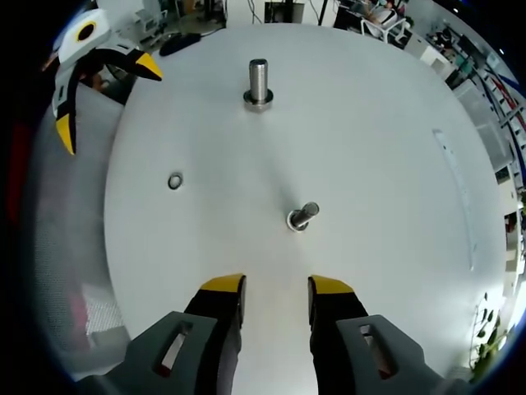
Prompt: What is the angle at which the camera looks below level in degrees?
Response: 74

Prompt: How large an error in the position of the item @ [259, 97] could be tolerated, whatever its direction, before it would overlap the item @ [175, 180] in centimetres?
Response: 10.5

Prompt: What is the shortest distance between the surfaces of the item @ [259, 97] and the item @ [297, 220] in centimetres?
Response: 11.7

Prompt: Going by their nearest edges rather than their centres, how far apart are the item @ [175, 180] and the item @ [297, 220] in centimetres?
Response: 11.2

